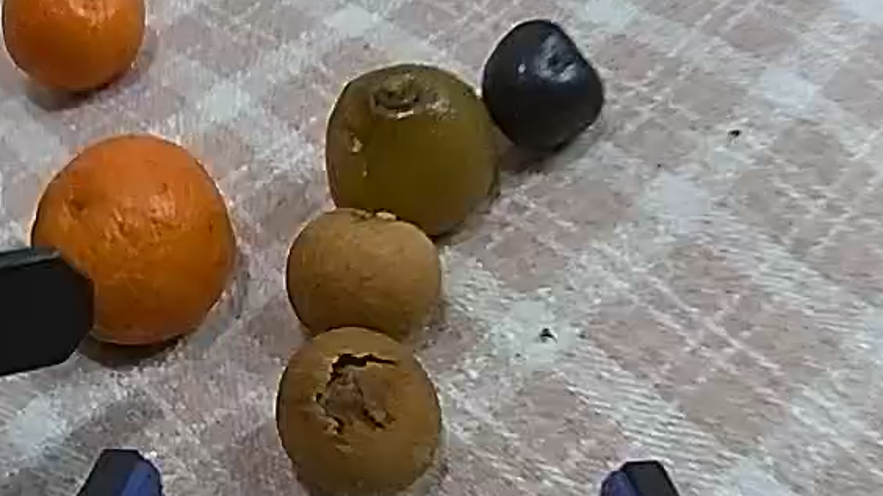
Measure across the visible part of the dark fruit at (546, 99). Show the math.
True span ≈ 2.4 cm
Endpoints: (502, 40), (574, 136)
Apparent span = √((574 − 502)² + (136 − 40)²) = 120 px
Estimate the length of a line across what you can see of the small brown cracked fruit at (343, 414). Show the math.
True span ≈ 2.4 cm
Endpoints: (276, 414), (439, 414)
Apparent span = 439 − 276 = 163 px
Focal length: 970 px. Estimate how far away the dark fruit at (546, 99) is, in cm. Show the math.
Depth = focal length × true span ÷ apparent span = 970 × 2.4 ÷ 120 = 19.4 cm
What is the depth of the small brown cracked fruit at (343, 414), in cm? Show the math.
Depth = focal length × true span ÷ apparent span = 970 × 2.4 ÷ 163 = 14.3 cm
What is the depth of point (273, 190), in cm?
20.1
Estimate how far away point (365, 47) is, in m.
0.225
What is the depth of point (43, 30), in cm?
22.3
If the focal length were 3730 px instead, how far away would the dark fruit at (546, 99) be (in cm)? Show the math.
Depth = focal length × true span ÷ apparent span = 3730 × 2.4 ÷ 120 = 74.6 cm
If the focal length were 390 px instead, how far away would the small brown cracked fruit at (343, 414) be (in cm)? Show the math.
Depth = focal length × true span ÷ apparent span = 390 × 2.4 ÷ 163 = 5.7 cm
